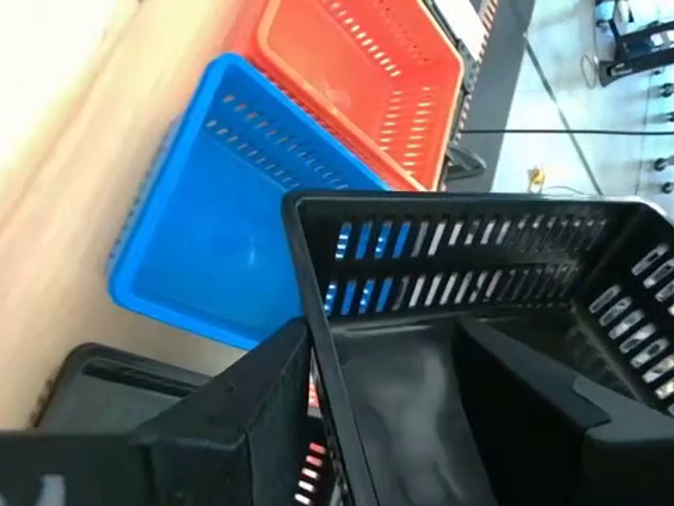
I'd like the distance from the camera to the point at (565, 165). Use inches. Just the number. 132.6
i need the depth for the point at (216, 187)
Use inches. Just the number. 10.1
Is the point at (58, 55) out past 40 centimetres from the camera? no
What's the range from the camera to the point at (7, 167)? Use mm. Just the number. 192
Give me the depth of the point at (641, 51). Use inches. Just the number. 154.6
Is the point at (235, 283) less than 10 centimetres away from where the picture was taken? no
